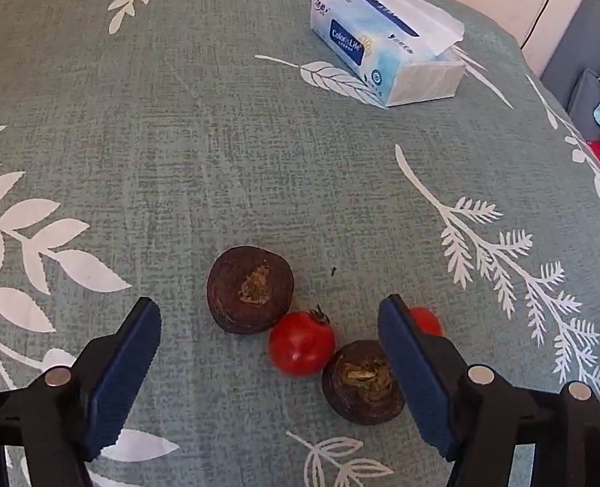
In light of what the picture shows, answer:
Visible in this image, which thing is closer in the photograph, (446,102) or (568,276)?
(568,276)

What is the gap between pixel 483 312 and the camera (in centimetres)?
20.2

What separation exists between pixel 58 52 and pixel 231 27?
0.150 metres

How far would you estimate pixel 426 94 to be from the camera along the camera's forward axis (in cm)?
27.7

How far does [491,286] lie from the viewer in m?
0.212

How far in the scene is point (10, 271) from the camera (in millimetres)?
145

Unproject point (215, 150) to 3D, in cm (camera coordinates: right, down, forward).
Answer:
(-4.9, -5.5, 21.0)

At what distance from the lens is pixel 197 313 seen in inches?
6.52

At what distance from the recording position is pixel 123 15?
254 mm

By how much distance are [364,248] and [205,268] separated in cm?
8.7

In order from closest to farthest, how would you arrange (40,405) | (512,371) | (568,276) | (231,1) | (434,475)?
(40,405), (434,475), (512,371), (568,276), (231,1)

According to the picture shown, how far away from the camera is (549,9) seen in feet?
3.135

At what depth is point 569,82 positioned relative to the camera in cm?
109.3

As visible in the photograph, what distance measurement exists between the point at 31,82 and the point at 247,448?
0.896ft

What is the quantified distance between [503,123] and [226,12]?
0.279 meters

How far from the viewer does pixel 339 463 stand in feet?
0.483

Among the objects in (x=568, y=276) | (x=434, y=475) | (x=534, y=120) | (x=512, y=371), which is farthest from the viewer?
(x=534, y=120)

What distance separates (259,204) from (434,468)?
0.555ft

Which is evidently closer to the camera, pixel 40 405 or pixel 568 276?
pixel 40 405

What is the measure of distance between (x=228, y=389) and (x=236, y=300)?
4.1 centimetres

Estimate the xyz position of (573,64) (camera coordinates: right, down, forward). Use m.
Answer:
(1.113, -0.662, 1.048)

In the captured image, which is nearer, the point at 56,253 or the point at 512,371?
the point at 56,253

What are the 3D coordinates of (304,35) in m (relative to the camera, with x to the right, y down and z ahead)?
(0.007, -0.187, 0.298)
